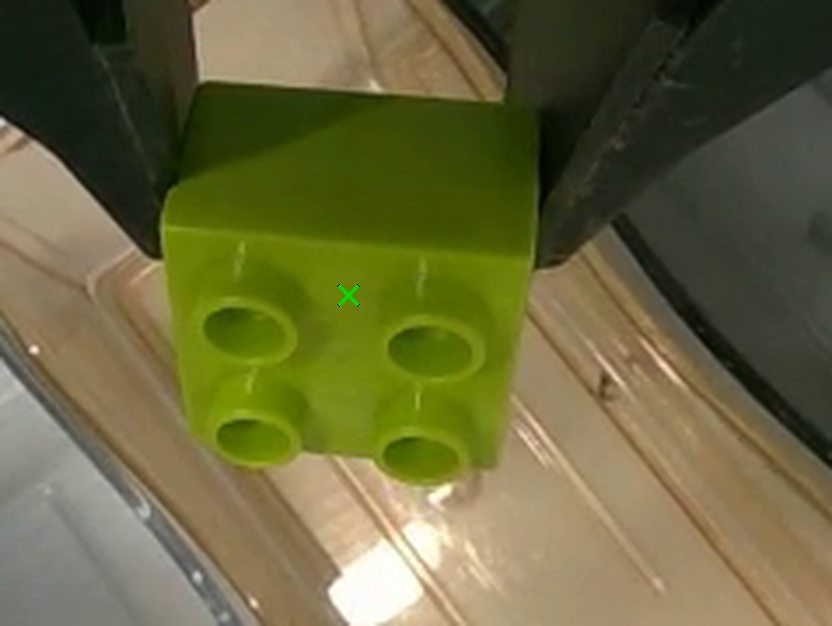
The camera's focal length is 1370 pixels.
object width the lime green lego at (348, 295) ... 1.2 in
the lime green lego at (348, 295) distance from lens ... 4.6 in
